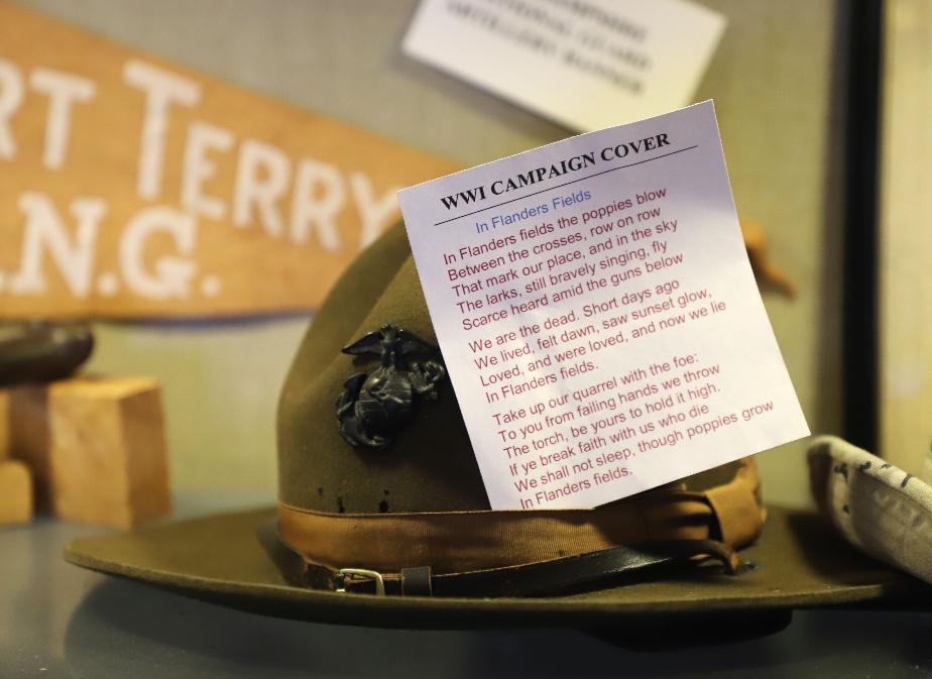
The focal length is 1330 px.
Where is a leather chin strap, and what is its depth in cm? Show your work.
Position in the image: (518, 545)
Endpoints: (276, 561), (761, 525)
Apparent size = sqrt((761 - 276)^2 + (561 - 525)^2) = 486 px
Physical size ≈ 17.8 cm
Distance = focal length * physical size / apparent size = 1330 * 17.8 / 486 = 48.7 cm
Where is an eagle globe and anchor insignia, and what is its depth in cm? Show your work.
Position in the image: (386, 386)
Endpoints: (351, 445), (416, 335)
Apparent size = sqrt((416 - 351)^2 + (445 - 335)^2) = 128 px
Physical size ≈ 4.8 cm
Distance = focal length * physical size / apparent size = 1330 * 4.8 / 128 = 49.9 cm
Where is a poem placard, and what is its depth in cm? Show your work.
Position in the image: (602, 314)
Endpoints: (533, 150), (669, 480)
Apparent size = sqrt((669 - 533)^2 + (480 - 150)^2) = 357 px
Physical size ≈ 13.0 cm
Distance = focal length * physical size / apparent size = 1330 * 13.0 / 357 = 48.4 cm
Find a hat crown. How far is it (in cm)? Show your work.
Position in the image: (322, 377)
Endpoints: (360, 254), (380, 511)
Apparent size = sqrt((380 - 360)^2 + (511 - 254)^2) = 258 px
Physical size ≈ 10.0 cm
Distance = focal length * physical size / apparent size = 1330 * 10.0 / 258 = 51.6 cm
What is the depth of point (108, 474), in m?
0.71
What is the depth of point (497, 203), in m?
0.49
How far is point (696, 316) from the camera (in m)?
0.48
